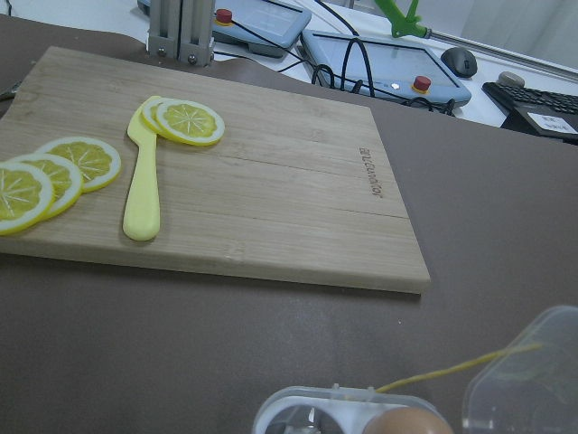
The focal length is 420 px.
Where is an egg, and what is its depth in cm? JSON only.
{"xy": [404, 419], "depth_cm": 18.4}
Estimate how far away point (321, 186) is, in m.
0.348
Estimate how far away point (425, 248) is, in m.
0.350
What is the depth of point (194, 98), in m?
0.397
